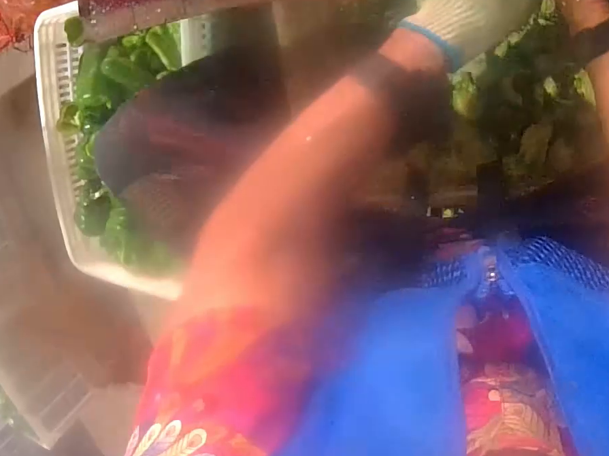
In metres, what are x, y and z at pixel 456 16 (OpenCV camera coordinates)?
(0.112, -0.155, 0.265)

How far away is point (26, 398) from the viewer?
96.5 centimetres

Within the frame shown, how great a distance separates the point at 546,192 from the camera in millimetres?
470

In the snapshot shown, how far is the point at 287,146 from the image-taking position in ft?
0.92

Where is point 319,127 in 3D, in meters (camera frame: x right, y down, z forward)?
(0.010, -0.068, 0.278)

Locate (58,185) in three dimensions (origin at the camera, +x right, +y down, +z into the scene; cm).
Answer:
(-47.2, -8.1, 70.1)

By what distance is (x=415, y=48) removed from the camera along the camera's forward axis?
26.8 centimetres

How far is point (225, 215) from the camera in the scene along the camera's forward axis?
0.919 ft

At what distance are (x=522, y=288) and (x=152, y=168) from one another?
312mm

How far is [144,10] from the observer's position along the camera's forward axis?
16.44 inches

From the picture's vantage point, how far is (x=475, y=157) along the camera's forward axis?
48.0 cm

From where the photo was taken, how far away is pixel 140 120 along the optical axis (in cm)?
35.6

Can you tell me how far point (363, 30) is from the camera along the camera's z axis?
0.37m
